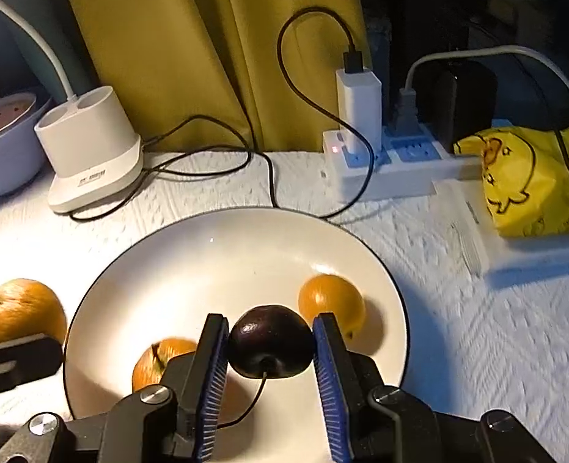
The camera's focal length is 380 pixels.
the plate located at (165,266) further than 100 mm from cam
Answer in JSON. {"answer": true}
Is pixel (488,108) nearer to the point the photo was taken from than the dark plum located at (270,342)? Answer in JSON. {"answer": false}
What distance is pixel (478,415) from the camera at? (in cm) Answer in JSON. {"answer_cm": 15.3}
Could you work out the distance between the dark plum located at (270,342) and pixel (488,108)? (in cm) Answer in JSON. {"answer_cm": 23.6}
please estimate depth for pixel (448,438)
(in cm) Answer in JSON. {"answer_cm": 6.8}
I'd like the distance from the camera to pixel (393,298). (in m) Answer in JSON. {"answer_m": 0.182}
